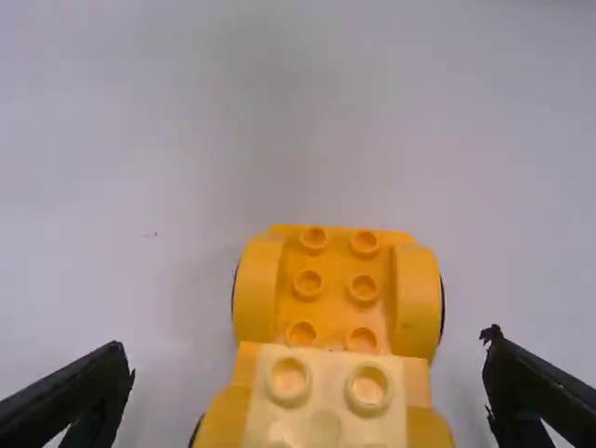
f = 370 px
<question>camera to the lighter yellow block at [325, 402] distance pls
[1] 1.9 inches
[2] 2.9 inches
[3] 1.3 inches</question>
<answer>2</answer>
<question>What's the camera depth reading for the surface at [191, 137]?
[1] 13.3 inches
[2] 7.4 inches</question>
<answer>2</answer>
<question>Could you estimate how far the surface at [457, 91] is from the camera?
[1] 17.9 inches
[2] 8.0 inches
[3] 12.0 inches</question>
<answer>2</answer>
<question>how far between the lighter yellow block at [325, 402] and the surface at [457, 91]
[1] 7.5 inches
[2] 21.9 inches
[3] 4.4 inches
[4] 12.8 inches</question>
<answer>1</answer>
<question>How much more depth does the surface at [153, 298] have than the surface at [555, 385]?
[1] 18.8 inches
[2] 5.1 inches
[3] 9.8 inches
[4] 2.6 inches</question>
<answer>4</answer>
<question>I wonder if the surface at [405, 212] is further away from the camera than the surface at [203, 61].
[1] No
[2] Yes</question>
<answer>1</answer>
<question>If you measured straight from the surface at [555, 385] to the surface at [153, 298] with a ruler, what would you get?
[1] 4.8 inches
[2] 7.3 inches
[3] 11.1 inches
[4] 3.2 inches</question>
<answer>1</answer>
<question>Give the 3D distance separating the surface at [405, 212] and the surface at [191, 137].
[1] 4.5 inches
[2] 2.1 inches</question>
<answer>1</answer>
